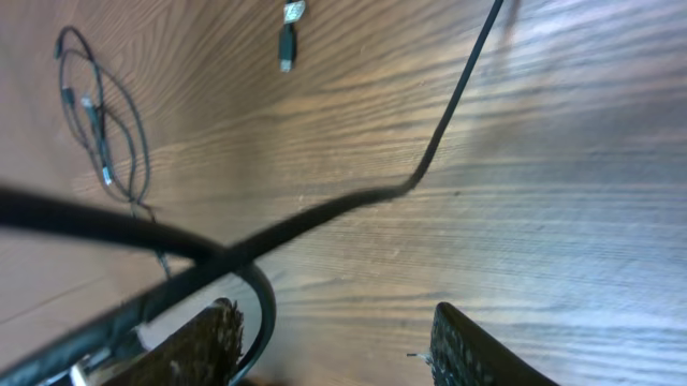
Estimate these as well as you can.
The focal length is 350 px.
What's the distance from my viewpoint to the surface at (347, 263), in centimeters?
30.4 centimeters.

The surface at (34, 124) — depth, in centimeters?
73.1 centimeters.

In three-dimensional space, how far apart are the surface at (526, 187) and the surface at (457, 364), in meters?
0.148 meters.

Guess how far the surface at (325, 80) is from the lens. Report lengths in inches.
10.0 inches.

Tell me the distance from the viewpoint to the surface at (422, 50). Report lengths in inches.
8.0 inches.

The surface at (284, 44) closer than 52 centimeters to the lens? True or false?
True.

